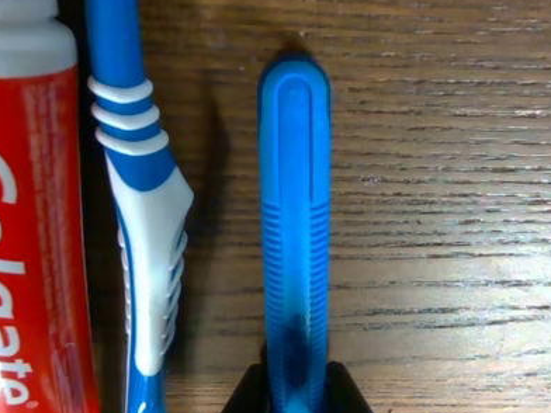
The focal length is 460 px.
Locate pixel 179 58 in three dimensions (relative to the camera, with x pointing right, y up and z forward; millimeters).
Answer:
(-14, 22, 68)

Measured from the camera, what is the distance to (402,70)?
0.227ft

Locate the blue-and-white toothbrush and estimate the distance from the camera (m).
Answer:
(139,183), 0.066 m

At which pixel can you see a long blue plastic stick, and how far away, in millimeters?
[297,183], 65 millimeters

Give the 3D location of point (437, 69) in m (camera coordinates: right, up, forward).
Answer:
(0.025, 0.021, 0.069)

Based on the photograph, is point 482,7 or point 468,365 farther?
point 468,365

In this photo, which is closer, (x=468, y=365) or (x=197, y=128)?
(x=197, y=128)

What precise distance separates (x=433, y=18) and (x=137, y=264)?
0.058 meters

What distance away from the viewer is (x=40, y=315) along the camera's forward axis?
6.7 centimetres

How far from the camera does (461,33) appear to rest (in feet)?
0.221

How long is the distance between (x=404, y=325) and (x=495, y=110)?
4.5 centimetres

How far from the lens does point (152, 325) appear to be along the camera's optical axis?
7.8 cm

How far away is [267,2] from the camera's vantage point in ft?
0.214

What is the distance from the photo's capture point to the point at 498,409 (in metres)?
0.104

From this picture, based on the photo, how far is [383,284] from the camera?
87 millimetres

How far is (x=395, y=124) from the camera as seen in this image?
0.073 m

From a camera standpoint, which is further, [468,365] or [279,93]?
[468,365]

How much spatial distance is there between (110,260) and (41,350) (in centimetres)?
1.9
